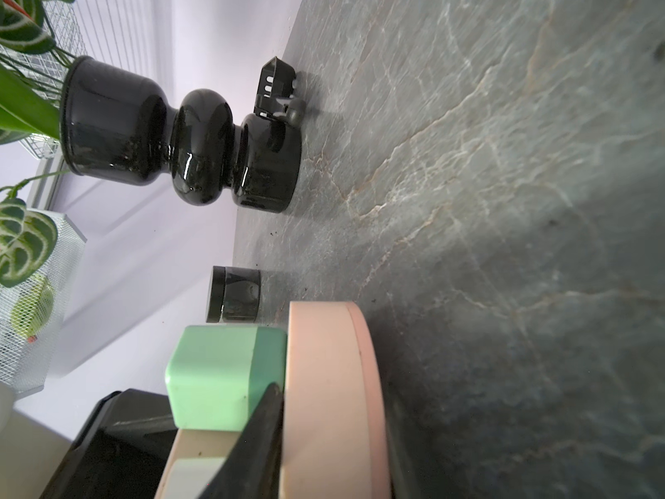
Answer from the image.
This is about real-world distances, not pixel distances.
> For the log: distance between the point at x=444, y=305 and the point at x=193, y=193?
It comes to 24.0 centimetres.
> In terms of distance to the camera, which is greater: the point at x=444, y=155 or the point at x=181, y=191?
The point at x=181, y=191 is deeper.
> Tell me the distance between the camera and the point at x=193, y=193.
25.7 centimetres.
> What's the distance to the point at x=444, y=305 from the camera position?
It's about 10.1 centimetres away.
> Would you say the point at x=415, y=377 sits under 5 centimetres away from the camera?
No.
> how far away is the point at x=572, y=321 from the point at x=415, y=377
~5.7 centimetres
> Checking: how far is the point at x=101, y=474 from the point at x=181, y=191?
Approximately 19.7 centimetres.
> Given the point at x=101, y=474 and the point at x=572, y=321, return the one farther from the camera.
My answer is the point at x=101, y=474.
